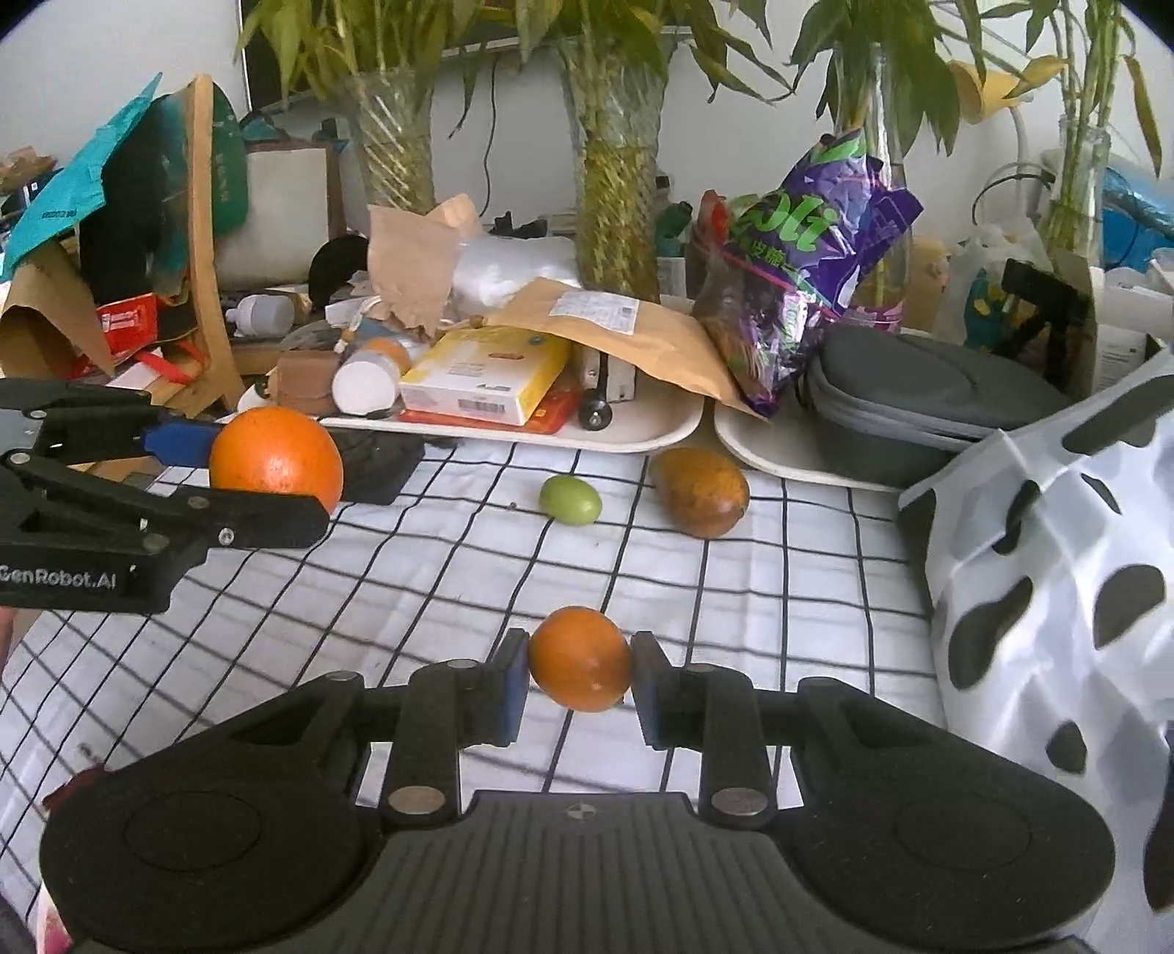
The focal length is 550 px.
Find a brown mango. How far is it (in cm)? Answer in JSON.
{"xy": [703, 492], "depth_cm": 29.8}
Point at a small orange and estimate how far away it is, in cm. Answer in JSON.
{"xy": [580, 660], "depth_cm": 12.9}
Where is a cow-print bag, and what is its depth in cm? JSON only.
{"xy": [1045, 531], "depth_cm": 19.6}
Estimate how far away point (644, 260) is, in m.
0.443
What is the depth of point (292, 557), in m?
0.315
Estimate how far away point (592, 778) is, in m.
0.209
